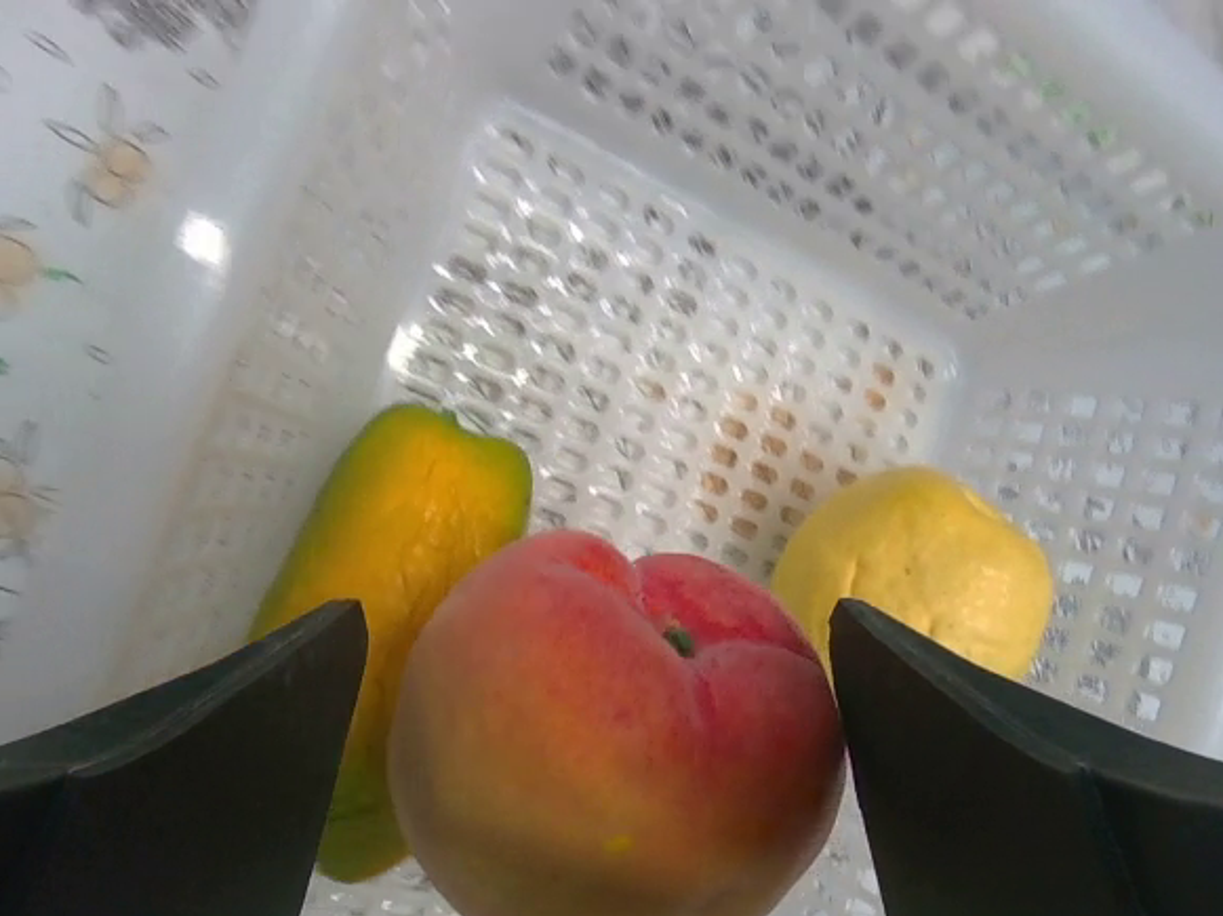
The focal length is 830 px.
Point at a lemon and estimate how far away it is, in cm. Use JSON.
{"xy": [914, 601], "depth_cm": 21.3}
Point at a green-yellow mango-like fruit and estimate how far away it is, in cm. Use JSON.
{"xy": [403, 611], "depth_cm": 18.4}
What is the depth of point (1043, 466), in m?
0.266
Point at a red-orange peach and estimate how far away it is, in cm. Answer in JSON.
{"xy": [619, 769], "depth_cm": 11.7}
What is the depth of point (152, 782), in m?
0.080
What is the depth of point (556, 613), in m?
0.129
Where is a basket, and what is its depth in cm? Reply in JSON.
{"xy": [771, 190], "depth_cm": 24.0}
